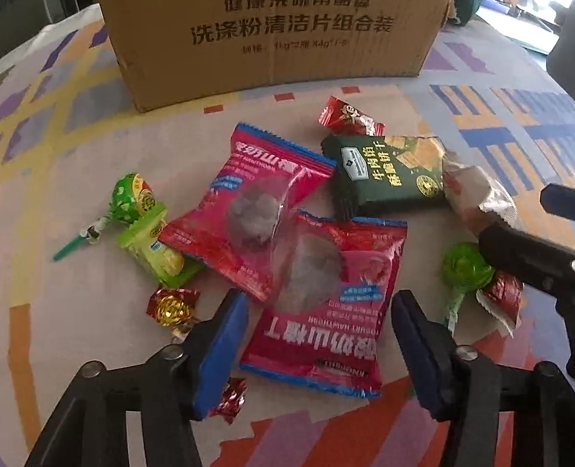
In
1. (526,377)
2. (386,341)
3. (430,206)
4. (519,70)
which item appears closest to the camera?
(526,377)

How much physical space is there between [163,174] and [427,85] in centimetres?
21.4

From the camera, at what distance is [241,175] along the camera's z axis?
133mm

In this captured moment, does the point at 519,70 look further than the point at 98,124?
Yes

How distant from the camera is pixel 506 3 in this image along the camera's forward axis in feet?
4.398

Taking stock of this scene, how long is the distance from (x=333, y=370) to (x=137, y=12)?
203 mm

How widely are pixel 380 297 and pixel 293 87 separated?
0.158 m

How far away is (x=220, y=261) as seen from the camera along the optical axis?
0.403 feet

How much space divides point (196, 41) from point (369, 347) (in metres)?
0.187

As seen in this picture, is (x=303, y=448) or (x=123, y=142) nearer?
(x=303, y=448)

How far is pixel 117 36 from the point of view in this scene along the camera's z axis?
12.6 centimetres

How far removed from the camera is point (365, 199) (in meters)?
0.136

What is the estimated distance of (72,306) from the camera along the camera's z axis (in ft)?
0.413

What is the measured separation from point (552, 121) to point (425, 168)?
0.219 metres

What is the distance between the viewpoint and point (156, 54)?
5.80 inches

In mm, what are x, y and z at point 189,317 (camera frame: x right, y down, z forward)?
(-43, 36, 121)

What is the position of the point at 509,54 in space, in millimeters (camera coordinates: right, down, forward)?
(297, -245, 265)

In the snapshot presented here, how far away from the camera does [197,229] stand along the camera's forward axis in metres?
0.125

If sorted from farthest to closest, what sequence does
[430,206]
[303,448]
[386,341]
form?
1. [430,206]
2. [386,341]
3. [303,448]

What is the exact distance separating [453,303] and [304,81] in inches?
6.97

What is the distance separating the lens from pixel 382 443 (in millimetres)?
100

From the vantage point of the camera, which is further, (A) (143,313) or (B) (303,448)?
(A) (143,313)

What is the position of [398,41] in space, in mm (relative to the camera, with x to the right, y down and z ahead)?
(78, -140, 173)
